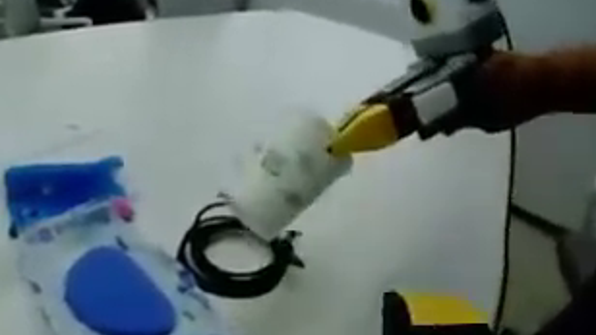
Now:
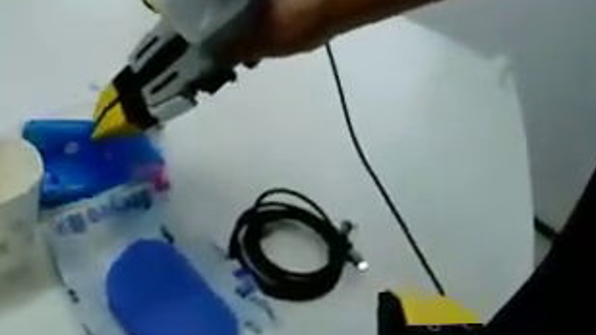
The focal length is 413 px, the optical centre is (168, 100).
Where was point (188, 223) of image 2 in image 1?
[141, 235]
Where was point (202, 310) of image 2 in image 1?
[145, 302]
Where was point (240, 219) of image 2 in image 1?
[189, 233]
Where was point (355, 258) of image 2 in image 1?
[296, 261]
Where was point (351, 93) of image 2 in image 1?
hidden
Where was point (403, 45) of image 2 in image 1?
[382, 66]
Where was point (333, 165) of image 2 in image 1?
hidden
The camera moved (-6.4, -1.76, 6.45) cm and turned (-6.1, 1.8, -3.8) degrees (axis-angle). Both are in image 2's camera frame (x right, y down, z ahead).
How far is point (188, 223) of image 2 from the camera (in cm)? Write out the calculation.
Match in image 1: (141, 235)
Lens distortion: small
Corrected for the turn = (141, 235) rotated by (6.1, -1.8, 3.8) degrees = (122, 186)
Disparity in x = 122 − 188 = -66 px
Pixels from centre = 122 − 168 = -46 px
Depth = (focal length × move right − pixels from centre × move ahead) / disparity = (413 × (-6.4) − (-46) × 6.45) / (-66) = (-2643.2 − (-296.7)) / (-66) = -2346.5 / (-66) = 35.6 cm
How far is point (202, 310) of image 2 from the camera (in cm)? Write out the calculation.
Match in image 1: (145, 302)
Lens distortion: too large to triangulate
Depth ≈ 26.2 cm
